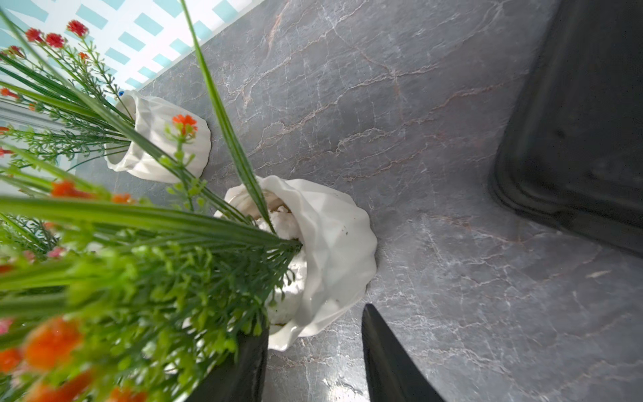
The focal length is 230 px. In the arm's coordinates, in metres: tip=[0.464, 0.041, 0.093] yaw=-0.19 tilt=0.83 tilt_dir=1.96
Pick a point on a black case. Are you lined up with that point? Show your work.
Black case: at (566, 176)
Where the gripper would land if lowered vertically: (373, 291)
Gap right in the image ≈ 0.086 m
Gap up in the image ≈ 0.051 m
Image right, in the arm's axes = (cos(yaw), sin(yaw)) = (cos(-0.19), sin(-0.19)) = (0.982, -0.189)
Image up, in the arm's axes = (-sin(yaw), cos(yaw)) = (0.189, 0.982)
Move = gap right × image right + gap up × image up = 0.086 × (0.982, -0.189) + 0.051 × (0.189, 0.982) = (0.094, 0.034) m
Goal = tip + move = (0.464, 0.041) + (0.094, 0.034) = (0.558, 0.075) m
Length of the move = √(0.094² + 0.034²) = 0.100 m
Lined up (within 0.02 m)? 0.100 ≥ 0.02, so no
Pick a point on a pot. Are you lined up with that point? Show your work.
Pot: at (152, 112)
Where the gripper would land if lowered vertically: (373, 291)
Gap right in the image ≈ -0.205 m
Gap up in the image ≈ 0.156 m
Image right, in the arm's axes = (cos(yaw), sin(yaw)) = (cos(-0.19), sin(-0.19)) = (0.982, -0.189)
Image up, in the arm's axes = (-sin(yaw), cos(yaw)) = (0.189, 0.982)
Move = gap right × image right + gap up × image up = -0.205 × (0.982, -0.189) + 0.156 × (0.189, 0.982) = (-0.172, 0.192) m
Goal = tip + move = (0.464, 0.041) + (-0.172, 0.192) = (0.292, 0.233) m
Length of the move = √((-0.172)² + 0.192²) = 0.258 m
Lined up (within 0.02 m)? 0.258 ≥ 0.02, so no
